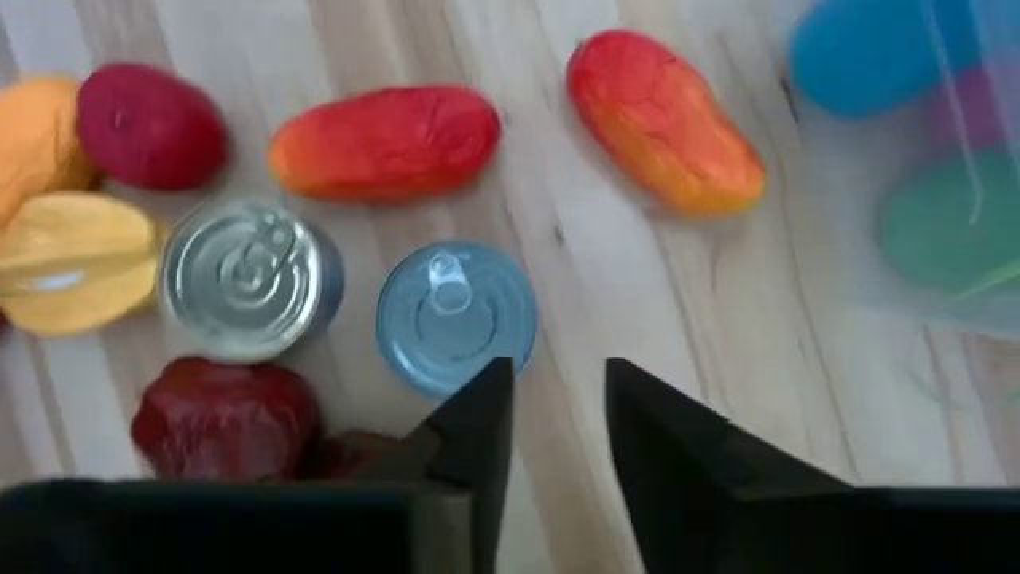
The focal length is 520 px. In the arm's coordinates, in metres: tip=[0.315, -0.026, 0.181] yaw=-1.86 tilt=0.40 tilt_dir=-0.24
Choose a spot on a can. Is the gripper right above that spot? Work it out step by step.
Can: at (252, 268)
Spot straight below the gripper: (538, 339)
Error right in the image ≈ -0.148 m
Error up in the image ≈ 0.036 m
Image right, in the arm's axes = (cos(yaw), sin(yaw)) = (cos(-1.86), sin(-1.86)) = (-0.285, -0.958)
Image up, in the arm's axes = (-sin(yaw), cos(yaw)) = (0.958, -0.285)
Move = error right · image right + error up · image up = -0.148 · (-0.285, -0.958) + 0.036 · (0.958, -0.285) = (0.077, 0.132) m
Target = tip + move = (0.315, -0.026) + (0.077, 0.132) = (0.392, 0.106) m
Distance to move = √(0.077² + 0.132²) = 0.153 m
Lined up (within 0.02 m)? 0.153 ≥ 0.02, so no
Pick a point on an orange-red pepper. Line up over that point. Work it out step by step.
Orange-red pepper: at (657, 120)
Spot straight below the gripper: (538, 339)
Error right in the image ≈ 0.056 m
Error up in the image ≈ 0.107 m
Image right, in the arm's axes = (cos(yaw), sin(yaw)) = (cos(-1.86), sin(-1.86)) = (-0.285, -0.958)
Image up, in the arm's axes = (-sin(yaw), cos(yaw)) = (0.958, -0.285)
Move = error right · image right + error up · image up = 0.056 · (-0.285, -0.958) + 0.107 · (0.958, -0.285) = (0.087, -0.084) m
Target = tip + move = (0.315, -0.026) + (0.087, -0.084) = (0.402, -0.110) m
Distance to move = √(0.087² + (-0.084)²) = 0.121 m
Lined up before the move (within 0.02 m)? 0.121 ≥ 0.02, so no
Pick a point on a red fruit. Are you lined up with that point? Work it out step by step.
Red fruit: at (150, 121)
Spot straight below the gripper: (538, 339)
Error right in the image ≈ -0.193 m
Error up in the image ≈ 0.108 m
Image right, in the arm's axes = (cos(yaw), sin(yaw)) = (cos(-1.86), sin(-1.86)) = (-0.285, -0.958)
Image up, in the arm's axes = (-sin(yaw), cos(yaw)) = (0.958, -0.285)
Move = error right · image right + error up · image up = -0.193 · (-0.285, -0.958) + 0.108 · (0.958, -0.285) = (0.158, 0.154) m
Target = tip + move = (0.315, -0.026) + (0.158, 0.154) = (0.473, 0.128) m
Distance to move = √(0.158² + 0.154²) = 0.221 m
Lined up (within 0.02 m)? 0.221 ≥ 0.02, so no
